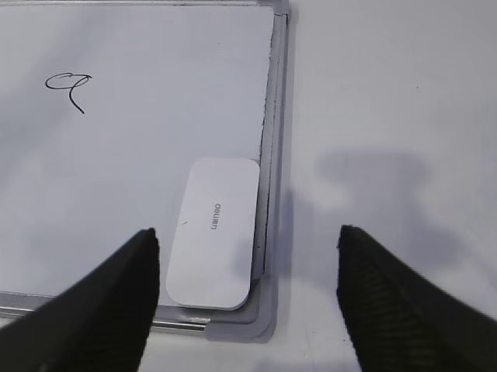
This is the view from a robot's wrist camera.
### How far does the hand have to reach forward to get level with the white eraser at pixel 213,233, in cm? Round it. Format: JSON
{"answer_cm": 15}

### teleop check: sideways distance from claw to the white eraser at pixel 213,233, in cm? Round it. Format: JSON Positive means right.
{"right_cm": -2}

